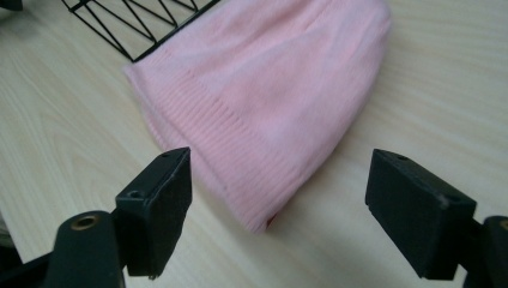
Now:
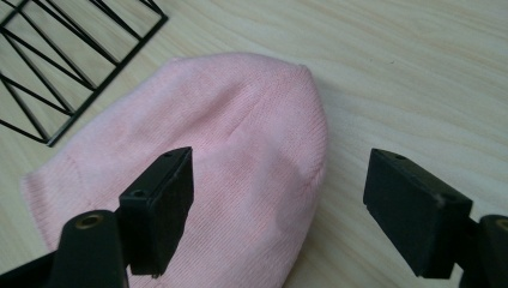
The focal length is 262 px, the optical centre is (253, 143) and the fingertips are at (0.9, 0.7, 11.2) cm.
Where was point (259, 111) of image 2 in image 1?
[331, 9]
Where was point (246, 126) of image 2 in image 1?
[320, 20]
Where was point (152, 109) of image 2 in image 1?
[249, 5]
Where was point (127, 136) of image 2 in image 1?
[223, 29]
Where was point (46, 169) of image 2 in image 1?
[145, 62]
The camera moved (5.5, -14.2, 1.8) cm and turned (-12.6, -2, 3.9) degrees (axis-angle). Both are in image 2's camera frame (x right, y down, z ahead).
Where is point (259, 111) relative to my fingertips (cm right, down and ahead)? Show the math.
In image 1: (331, 9)
Lens distortion: small
Without the rotation = (331, 9) rotated by (12.6, 2, -3.9) degrees = (341, -83)
Parallax in y = -83 - 111 = -194 px
Pixels from centre = -83 - 143 = -226 px
Depth = (focal length * move down - pixels from centre * move ahead) / parallax = (262 * (-14.2) - (-226) * 1.8) / (-194) = (-3720.4 - (-406.8)) / (-194) = -3313.6 / (-194) = 17.1 cm
Right of the camera = (x - centre x) * depth / focal length = (259 - 253) * 17.1 / 262 = 0.4 cm
Down from the camera = (y - centre y) * depth / focal length = (111 - 143) * 17.1 / 262 = -2.1 cm
Offset = (right, down, depth) - fingertips = (0.4, -2.1, 17.1) - (0.9, 0.7, 11.2) = (-0.5, -2.8, 5.9) cm
Would closing now pinch that exact spot? no
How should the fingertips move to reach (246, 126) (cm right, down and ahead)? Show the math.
In image 1: (320, 20)
Lens distortion: small
Without the rotation = (320, 20) rotated by (12.6, 2, -3.9) degrees = (329, -67)
Parallax in y = -67 - 126 = -193 px
Pixels from centre = -67 - 143 = -210 px
Depth = (focal length * move down - pixels from centre * move ahead) / parallax = (262 * (-14.2) - (-210) * 1.8) / (-193) = (-3720.4 - (-378)) / (-193) = -3342.4 / (-193) = 17.3 cm
Right of the camera = (x - centre x) * depth / focal length = (246 - 253) * 17.3 / 262 = -0.5 cm
Down from the camera = (y - centre y) * depth / focal length = (126 - 143) * 17.3 / 262 = -1.1 cm
Offset = (right, down, depth) - fingertips = (-0.5, -1.1, 17.3) - (0.9, 0.7, 11.2) = (-1.4, -1.8, 6.1) cm
Would closing now pinch that exact spot? no
